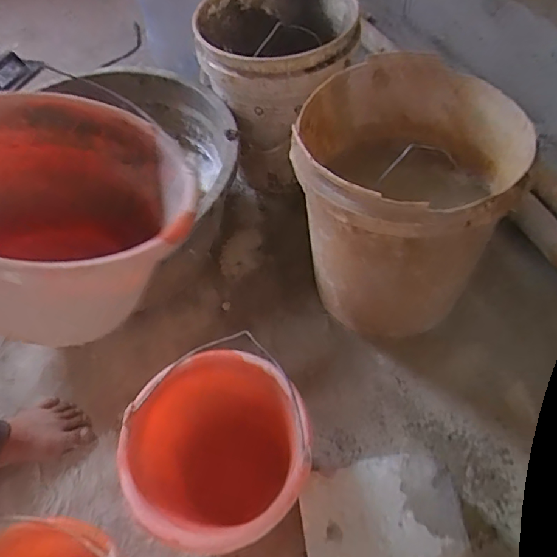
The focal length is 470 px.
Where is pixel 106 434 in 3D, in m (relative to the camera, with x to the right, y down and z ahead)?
(-0.273, 0.248, 0.747)

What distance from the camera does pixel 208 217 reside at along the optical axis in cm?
73.8

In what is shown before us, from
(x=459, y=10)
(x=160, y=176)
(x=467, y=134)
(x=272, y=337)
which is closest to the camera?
(x=160, y=176)

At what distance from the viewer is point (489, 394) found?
69.3cm

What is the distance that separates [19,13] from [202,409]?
5.054 ft

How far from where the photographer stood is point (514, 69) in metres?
0.892

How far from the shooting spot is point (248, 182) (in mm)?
982

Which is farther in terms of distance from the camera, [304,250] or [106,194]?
[304,250]

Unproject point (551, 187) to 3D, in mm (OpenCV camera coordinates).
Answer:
(452, -151, 779)

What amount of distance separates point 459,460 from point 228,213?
615 mm

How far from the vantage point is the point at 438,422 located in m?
0.690

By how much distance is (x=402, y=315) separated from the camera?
2.293 ft

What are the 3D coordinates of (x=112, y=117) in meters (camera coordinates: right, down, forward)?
(-0.165, -0.161, 0.468)

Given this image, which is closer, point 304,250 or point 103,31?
point 304,250

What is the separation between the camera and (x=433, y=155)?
2.093 feet

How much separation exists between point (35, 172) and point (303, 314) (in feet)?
1.555

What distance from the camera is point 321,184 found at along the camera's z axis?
54.6 cm

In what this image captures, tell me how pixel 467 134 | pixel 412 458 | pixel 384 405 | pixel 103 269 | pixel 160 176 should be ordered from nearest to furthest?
pixel 103 269 → pixel 160 176 → pixel 412 458 → pixel 467 134 → pixel 384 405

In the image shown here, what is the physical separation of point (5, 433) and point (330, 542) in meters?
0.483

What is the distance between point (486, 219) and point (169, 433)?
0.487m

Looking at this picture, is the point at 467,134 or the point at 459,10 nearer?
the point at 467,134

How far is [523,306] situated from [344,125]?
397 millimetres

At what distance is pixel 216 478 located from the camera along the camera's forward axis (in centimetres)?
64.3
